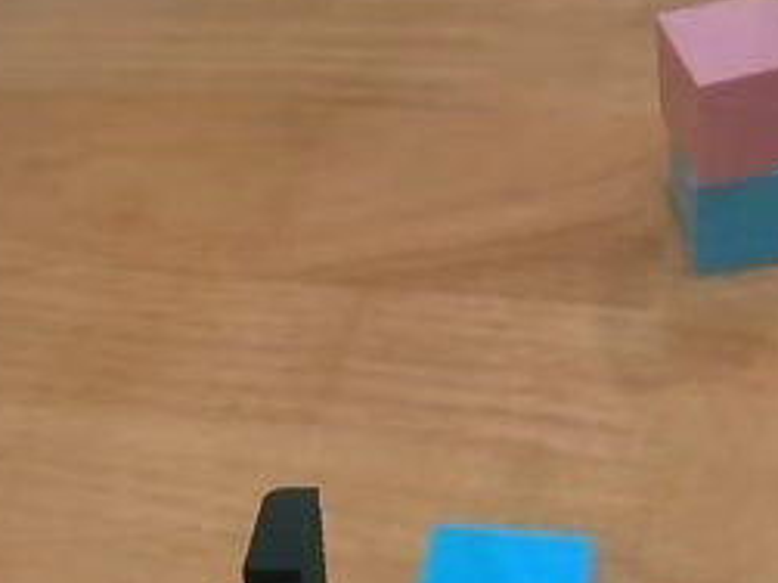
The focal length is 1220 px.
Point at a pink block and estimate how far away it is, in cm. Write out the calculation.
Position in the image: (742, 69)
Edge pixels: (726, 2), (764, 171)
Apparent size = √((764 - 726)² + (171 - 2)²) = 173 px
Real size ≈ 4.0 cm
Depth = focal length · real size / apparent size = 1220 · 4.0 / 173 = 28.2 cm
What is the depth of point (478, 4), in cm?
41.0
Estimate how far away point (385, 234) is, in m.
0.331
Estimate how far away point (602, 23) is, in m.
0.392
